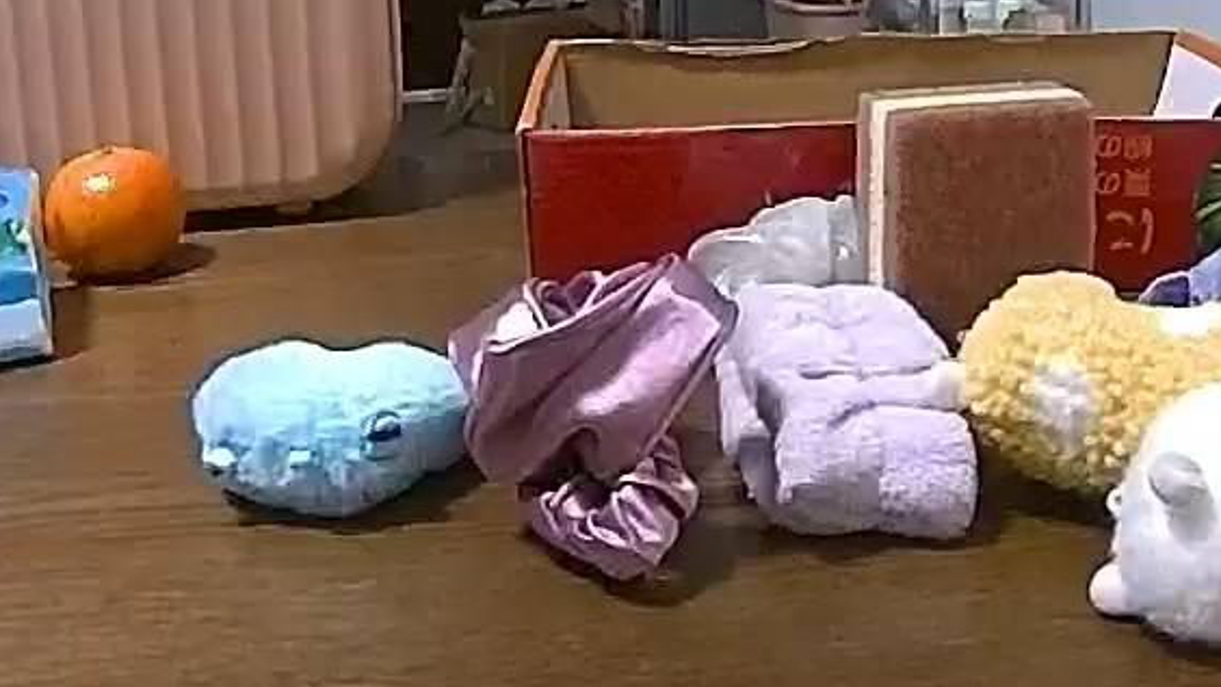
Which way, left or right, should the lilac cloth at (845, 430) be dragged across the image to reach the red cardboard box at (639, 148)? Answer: left
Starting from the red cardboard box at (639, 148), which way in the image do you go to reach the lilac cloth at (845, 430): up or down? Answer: down
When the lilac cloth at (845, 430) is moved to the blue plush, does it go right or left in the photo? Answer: left
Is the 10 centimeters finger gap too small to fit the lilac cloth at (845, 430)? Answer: no
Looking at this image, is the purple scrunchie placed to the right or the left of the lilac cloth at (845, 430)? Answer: left
